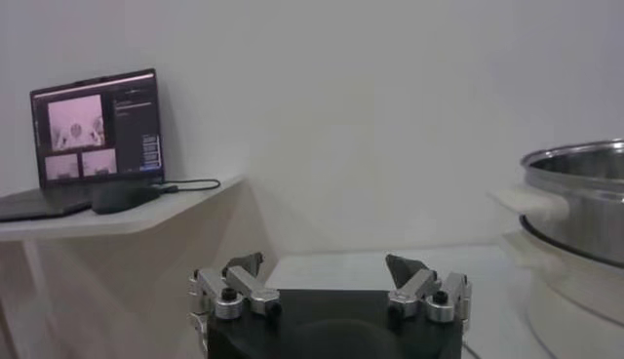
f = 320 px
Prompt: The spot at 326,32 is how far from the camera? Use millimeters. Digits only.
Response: 656

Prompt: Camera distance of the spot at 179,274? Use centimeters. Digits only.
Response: 79.6

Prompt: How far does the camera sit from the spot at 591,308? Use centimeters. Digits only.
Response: 29.3

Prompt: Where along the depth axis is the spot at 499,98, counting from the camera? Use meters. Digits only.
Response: 0.625

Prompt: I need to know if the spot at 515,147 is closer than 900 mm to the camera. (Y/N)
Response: Y

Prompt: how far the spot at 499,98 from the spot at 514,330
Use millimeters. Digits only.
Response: 425

